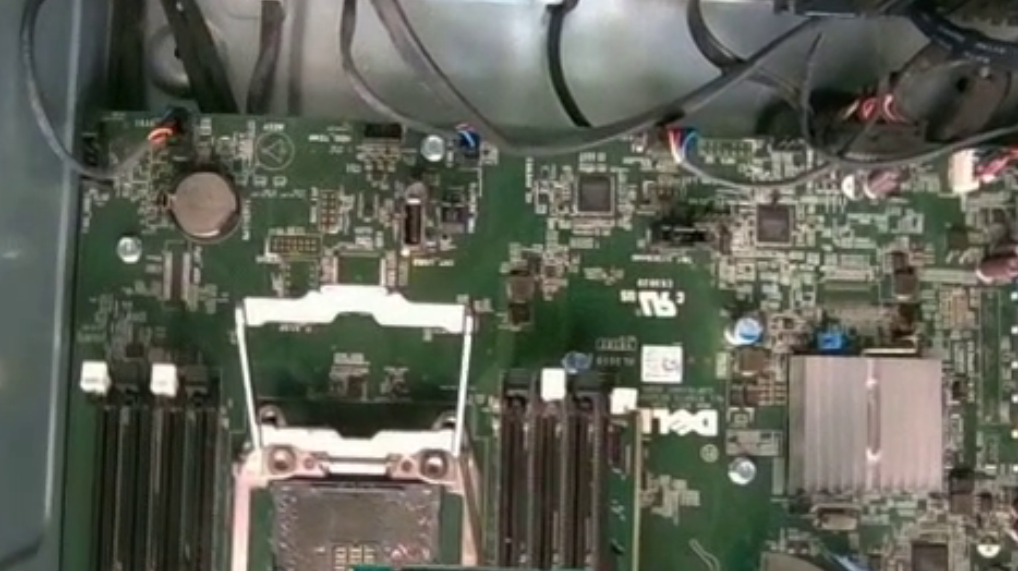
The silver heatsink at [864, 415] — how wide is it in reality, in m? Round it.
It's about 0.05 m across.
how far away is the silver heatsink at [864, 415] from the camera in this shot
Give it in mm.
Around 261 mm.
